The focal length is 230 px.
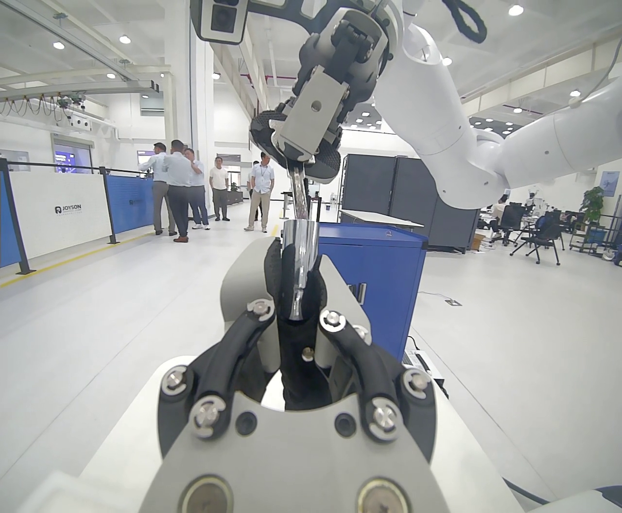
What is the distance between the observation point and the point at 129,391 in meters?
1.103

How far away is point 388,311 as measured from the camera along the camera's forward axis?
1124mm

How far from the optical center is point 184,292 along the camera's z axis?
2180 mm

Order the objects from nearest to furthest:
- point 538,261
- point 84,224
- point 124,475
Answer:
point 124,475 → point 84,224 → point 538,261

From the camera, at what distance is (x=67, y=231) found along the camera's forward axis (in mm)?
2821

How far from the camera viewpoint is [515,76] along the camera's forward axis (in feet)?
16.050

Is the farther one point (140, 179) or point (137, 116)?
point (137, 116)

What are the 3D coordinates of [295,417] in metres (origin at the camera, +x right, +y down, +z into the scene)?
(-0.001, 0.042, 0.061)

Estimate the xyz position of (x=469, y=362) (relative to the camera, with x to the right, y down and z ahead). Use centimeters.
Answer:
(114.2, 67.9, 149.2)

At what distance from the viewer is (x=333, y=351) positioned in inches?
3.37

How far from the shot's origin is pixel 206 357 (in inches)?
3.11

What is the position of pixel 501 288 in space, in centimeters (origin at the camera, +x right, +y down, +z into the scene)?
(246.3, 33.9, 270.0)

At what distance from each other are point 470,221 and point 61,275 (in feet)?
19.844

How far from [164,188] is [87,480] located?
4383 millimetres

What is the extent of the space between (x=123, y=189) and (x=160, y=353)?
11.832ft

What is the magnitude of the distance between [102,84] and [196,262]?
5.201 meters

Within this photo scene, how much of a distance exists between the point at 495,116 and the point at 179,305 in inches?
339.57

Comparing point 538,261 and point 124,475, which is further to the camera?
point 538,261

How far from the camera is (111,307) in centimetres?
184.0

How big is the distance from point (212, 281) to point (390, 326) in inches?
75.37

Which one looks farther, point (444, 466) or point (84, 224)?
point (84, 224)

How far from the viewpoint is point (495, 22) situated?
12.050ft

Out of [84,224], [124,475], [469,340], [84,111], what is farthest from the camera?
[84,111]
